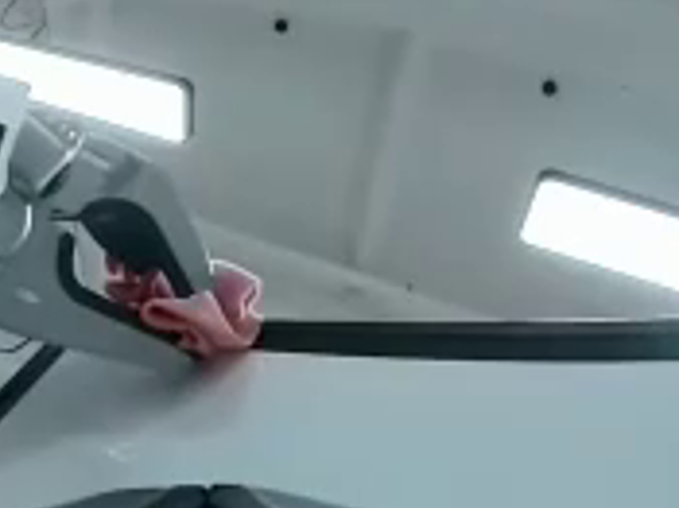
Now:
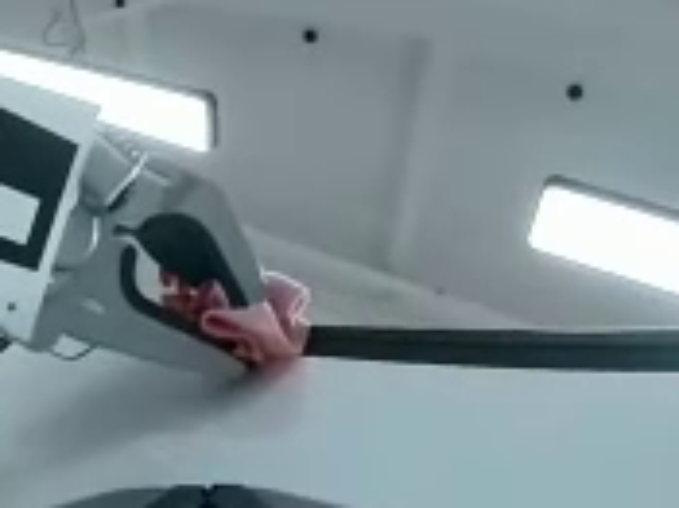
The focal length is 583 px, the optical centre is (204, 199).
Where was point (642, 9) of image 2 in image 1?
[620, 6]
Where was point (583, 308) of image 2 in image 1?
[557, 300]
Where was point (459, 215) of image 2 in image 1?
[433, 209]
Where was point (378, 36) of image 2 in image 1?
[353, 27]
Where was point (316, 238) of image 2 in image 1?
[282, 233]
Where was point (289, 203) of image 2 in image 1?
[254, 197]
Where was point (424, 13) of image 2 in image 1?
[402, 4]
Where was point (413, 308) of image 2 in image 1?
[381, 304]
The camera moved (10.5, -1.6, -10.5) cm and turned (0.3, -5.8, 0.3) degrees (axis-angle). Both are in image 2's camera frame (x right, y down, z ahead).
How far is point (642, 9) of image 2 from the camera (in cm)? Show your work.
Same point in image 1: (620, 6)
Lens distortion: too large to triangulate
Depth by eye ≈ 163.5 cm
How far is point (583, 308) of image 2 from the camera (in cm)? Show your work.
Same point in image 1: (557, 300)
Lens distortion: too large to triangulate
Depth by eye ≈ 223.5 cm
